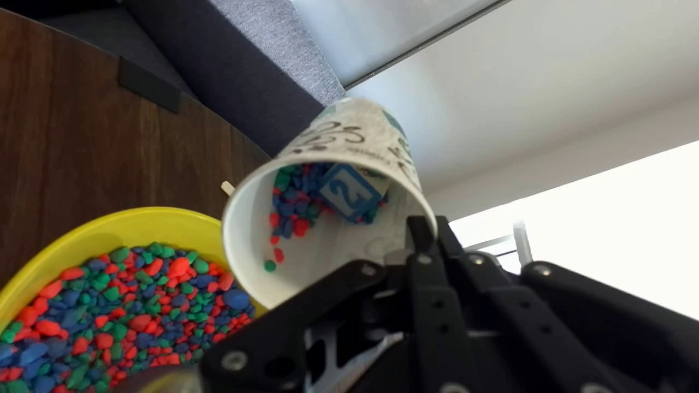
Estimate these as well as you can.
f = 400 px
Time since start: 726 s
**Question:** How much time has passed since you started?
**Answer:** 726 s

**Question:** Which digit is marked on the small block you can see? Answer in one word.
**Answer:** Two

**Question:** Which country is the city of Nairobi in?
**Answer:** Kenya

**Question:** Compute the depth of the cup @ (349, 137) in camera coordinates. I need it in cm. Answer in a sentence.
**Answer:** That's 15.3 cm.

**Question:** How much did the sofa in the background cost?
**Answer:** I can't tell from the photo.

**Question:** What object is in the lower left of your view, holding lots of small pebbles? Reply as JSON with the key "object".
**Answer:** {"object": "yellow bowl"}

